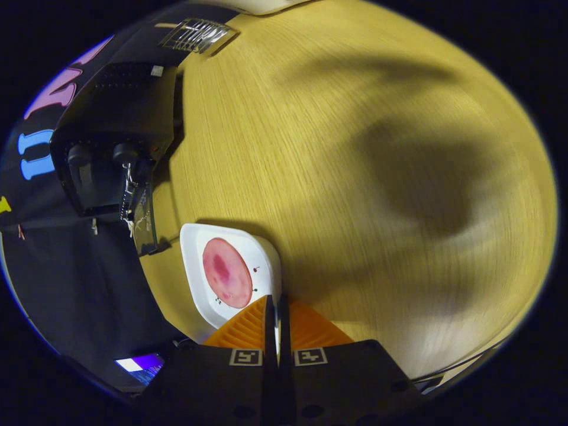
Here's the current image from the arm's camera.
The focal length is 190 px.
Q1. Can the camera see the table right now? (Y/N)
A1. Y

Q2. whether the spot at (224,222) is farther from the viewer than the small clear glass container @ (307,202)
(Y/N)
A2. not found

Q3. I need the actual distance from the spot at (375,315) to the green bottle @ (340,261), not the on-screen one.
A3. green bottle not found

